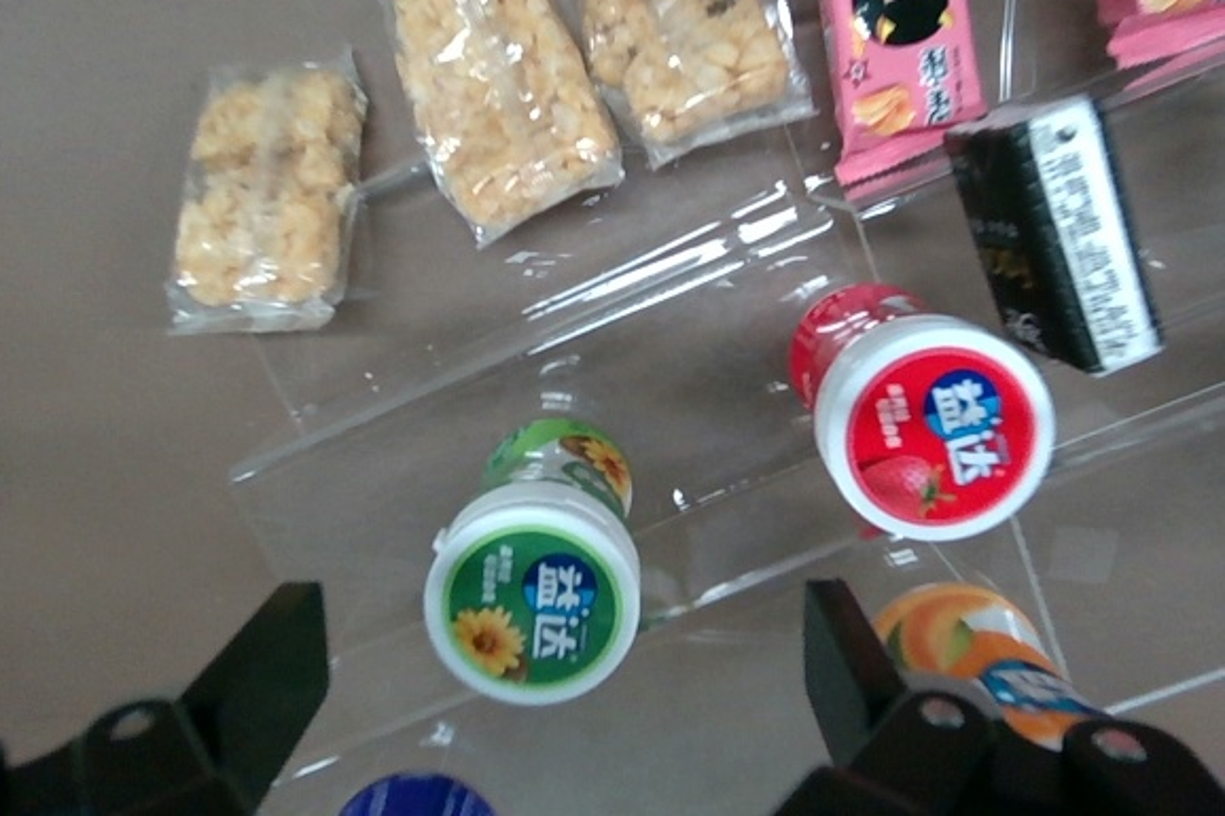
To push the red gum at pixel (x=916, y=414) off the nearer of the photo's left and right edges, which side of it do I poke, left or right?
Left.
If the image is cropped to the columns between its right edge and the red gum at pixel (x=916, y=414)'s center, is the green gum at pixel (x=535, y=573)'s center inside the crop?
No.
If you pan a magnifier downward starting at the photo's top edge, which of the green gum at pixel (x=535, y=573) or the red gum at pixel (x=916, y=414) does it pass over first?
The red gum.
